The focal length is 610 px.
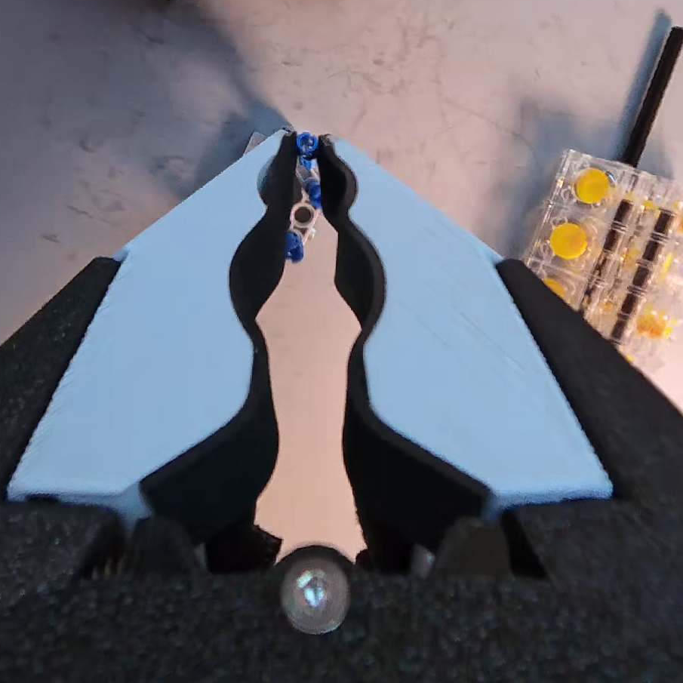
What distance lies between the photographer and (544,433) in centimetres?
7.5

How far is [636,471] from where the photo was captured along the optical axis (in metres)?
0.07

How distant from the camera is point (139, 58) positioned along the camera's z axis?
15.1 centimetres

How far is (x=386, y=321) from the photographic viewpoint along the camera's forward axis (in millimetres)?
87

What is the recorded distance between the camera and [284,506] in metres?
0.21

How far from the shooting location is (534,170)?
0.18 m

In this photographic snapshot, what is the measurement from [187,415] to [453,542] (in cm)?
3.2

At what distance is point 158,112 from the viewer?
0.518ft

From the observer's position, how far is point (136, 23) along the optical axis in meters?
0.15

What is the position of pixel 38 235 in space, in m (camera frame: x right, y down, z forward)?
(-0.087, -0.031, 0.167)

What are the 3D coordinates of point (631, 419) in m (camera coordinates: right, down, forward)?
(0.034, 0.008, 0.077)

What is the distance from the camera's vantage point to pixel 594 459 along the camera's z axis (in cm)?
7.3

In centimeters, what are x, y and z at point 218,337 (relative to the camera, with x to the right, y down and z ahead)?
(-1.7, -0.1, 8.3)
